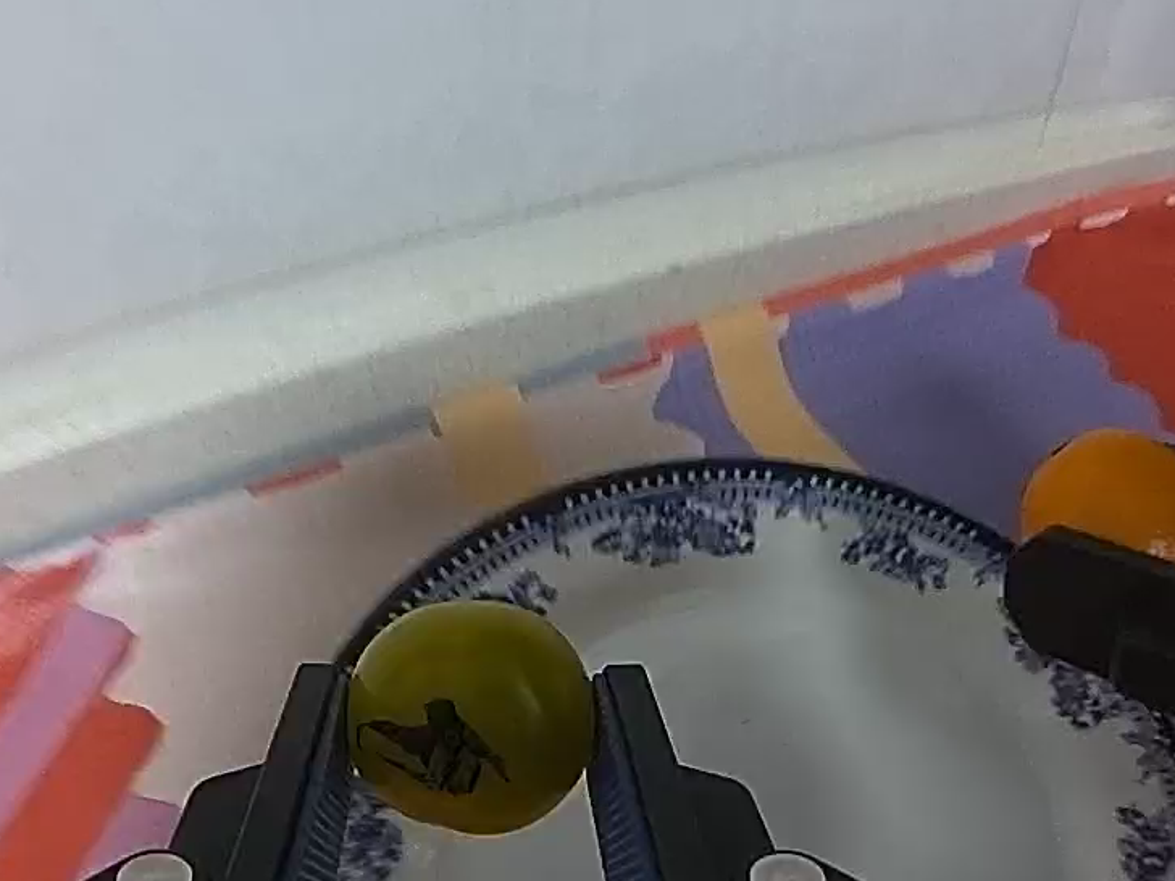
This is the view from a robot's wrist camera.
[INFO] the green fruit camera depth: 106mm
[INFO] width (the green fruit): 27mm
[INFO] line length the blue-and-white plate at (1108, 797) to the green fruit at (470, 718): 183mm
